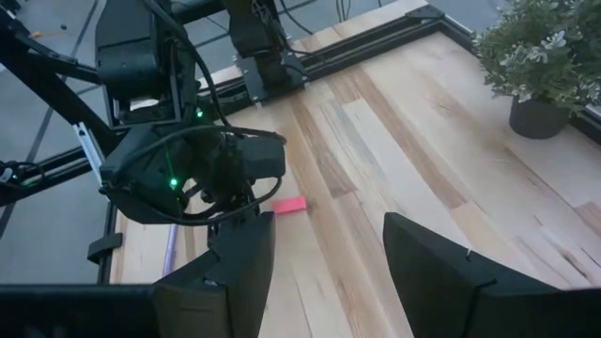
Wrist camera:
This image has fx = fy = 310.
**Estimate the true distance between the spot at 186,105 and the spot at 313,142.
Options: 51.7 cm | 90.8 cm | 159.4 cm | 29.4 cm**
29.4 cm

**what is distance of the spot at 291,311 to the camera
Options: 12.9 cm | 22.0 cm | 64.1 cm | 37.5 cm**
37.5 cm

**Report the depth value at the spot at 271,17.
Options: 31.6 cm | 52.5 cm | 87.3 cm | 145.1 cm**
52.5 cm

